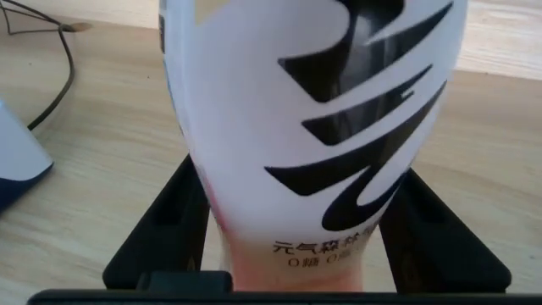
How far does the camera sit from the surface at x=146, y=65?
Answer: 36.1 centimetres
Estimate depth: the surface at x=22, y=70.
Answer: 35.1 centimetres
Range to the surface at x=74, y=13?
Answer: 49.8 centimetres
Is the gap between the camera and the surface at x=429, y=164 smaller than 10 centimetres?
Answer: no
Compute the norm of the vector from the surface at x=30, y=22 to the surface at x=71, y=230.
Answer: 48.9 centimetres
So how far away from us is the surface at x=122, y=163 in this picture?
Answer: 22.6 centimetres
